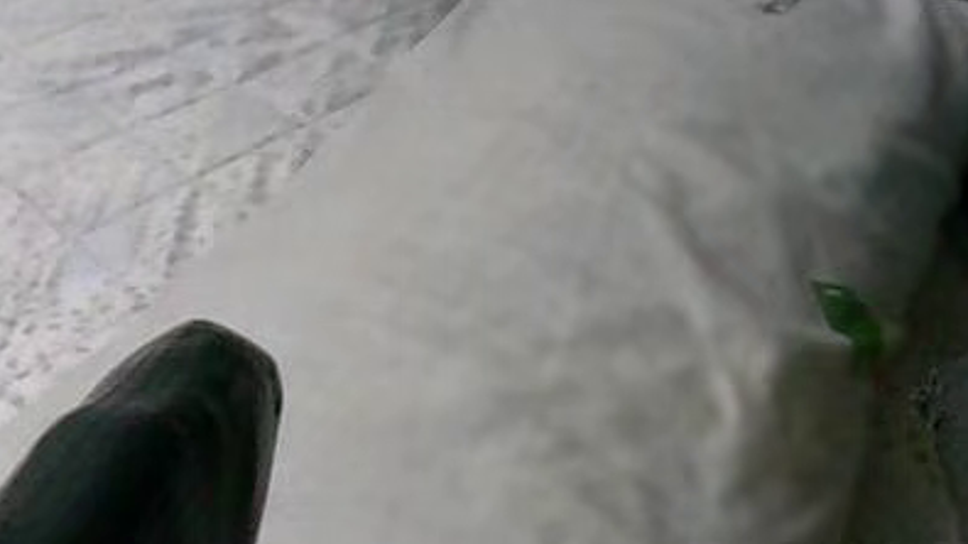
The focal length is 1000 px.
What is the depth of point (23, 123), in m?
0.762
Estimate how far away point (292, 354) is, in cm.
37.0
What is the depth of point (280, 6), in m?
0.875
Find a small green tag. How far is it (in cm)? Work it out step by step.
Location: (851, 319)
Edge pixels: (825, 282), (878, 359)
Size in the image = sqrt((878 - 825)**2 + (359 - 282)**2) = 93 px
Real size ~ 4.1 cm
Depth = focal length * real size / size in the image = 1000 * 4.1 / 93 = 44.1 cm
